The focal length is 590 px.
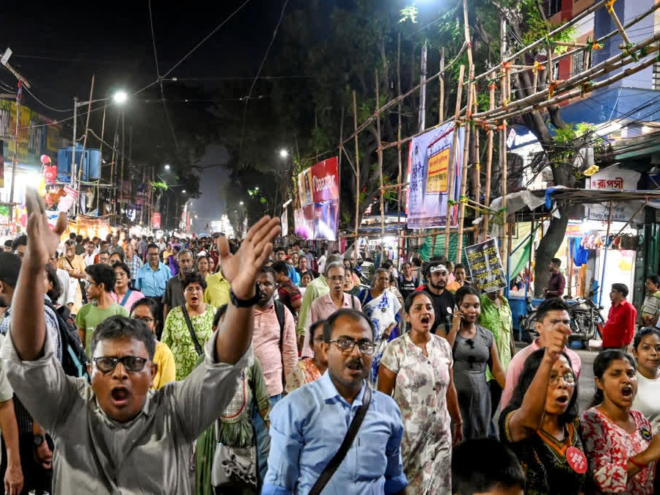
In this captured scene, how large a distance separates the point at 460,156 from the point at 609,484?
665 centimetres

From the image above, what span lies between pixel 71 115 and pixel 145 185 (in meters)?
20.6

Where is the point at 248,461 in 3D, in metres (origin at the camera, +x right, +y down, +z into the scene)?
(-0.59, 1.56, 4.28)

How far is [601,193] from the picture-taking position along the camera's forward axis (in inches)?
414

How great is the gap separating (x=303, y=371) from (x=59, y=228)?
2601 mm

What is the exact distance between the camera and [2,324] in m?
4.13

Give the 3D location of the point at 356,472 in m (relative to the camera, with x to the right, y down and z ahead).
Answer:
(0.12, 1.06, 2.80)

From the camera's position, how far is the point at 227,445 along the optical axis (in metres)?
4.32

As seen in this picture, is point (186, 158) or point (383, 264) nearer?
point (383, 264)

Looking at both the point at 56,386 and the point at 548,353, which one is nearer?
the point at 56,386

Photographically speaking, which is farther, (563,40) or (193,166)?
(193,166)

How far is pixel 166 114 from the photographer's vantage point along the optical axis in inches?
1539

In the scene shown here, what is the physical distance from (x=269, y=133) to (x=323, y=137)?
8.55 m

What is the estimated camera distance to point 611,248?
16.1m

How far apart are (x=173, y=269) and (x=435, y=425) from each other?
12.8 m

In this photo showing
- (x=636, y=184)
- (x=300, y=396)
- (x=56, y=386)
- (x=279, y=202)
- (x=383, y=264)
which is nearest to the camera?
(x=56, y=386)

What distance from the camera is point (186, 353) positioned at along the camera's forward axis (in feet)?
17.2

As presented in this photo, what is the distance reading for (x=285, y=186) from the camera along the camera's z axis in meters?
38.1

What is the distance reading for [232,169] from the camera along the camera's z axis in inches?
1883

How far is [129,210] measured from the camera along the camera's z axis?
49.6 m

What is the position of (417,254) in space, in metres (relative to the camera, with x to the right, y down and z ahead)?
(2.50, 0.19, 17.13)

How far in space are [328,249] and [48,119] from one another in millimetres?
17601

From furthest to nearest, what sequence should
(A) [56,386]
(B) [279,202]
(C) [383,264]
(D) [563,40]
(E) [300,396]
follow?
(B) [279,202], (C) [383,264], (D) [563,40], (E) [300,396], (A) [56,386]
